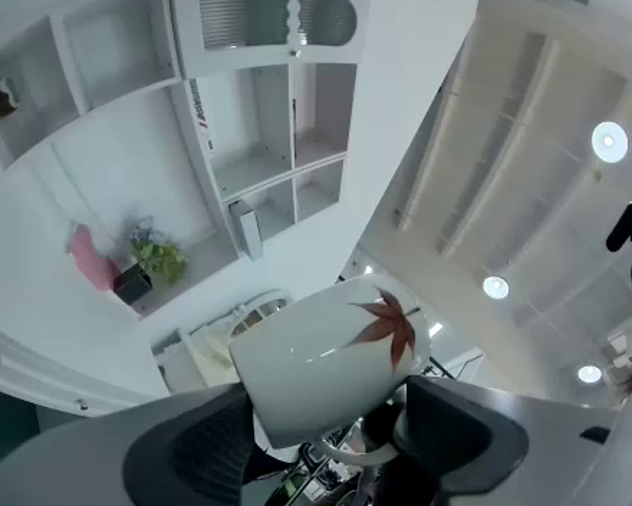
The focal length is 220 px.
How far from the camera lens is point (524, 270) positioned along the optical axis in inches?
149.10

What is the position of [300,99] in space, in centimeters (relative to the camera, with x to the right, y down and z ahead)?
(-7.7, -73.0, 93.8)

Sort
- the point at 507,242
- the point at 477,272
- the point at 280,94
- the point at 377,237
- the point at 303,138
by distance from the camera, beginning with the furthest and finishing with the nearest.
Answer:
the point at 377,237, the point at 477,272, the point at 507,242, the point at 303,138, the point at 280,94

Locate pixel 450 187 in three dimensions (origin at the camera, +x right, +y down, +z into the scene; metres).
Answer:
(3.239, -1.668, 4.712)

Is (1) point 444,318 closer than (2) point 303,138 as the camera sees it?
No

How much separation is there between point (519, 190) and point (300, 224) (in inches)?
195.63

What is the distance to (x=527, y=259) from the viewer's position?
3655 millimetres

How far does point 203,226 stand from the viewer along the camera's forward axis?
3.306 feet

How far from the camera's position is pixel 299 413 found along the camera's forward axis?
6.6 centimetres

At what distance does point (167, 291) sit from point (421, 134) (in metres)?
5.681

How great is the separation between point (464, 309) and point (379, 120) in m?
5.741

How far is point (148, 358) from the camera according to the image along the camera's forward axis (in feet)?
2.081

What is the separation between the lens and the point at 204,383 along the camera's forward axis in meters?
1.039

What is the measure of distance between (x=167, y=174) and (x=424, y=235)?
6.426 metres

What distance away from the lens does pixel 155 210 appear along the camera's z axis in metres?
0.800

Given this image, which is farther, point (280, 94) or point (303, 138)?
point (303, 138)

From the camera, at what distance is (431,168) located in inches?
190.93

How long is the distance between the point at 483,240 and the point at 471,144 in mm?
2310

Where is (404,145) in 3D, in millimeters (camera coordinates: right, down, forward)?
(791, -998, 1821)

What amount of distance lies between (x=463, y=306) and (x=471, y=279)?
0.807 m

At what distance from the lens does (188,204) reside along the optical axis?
35.29 inches

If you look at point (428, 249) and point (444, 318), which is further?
point (428, 249)

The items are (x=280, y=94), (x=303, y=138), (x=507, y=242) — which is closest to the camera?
(x=280, y=94)
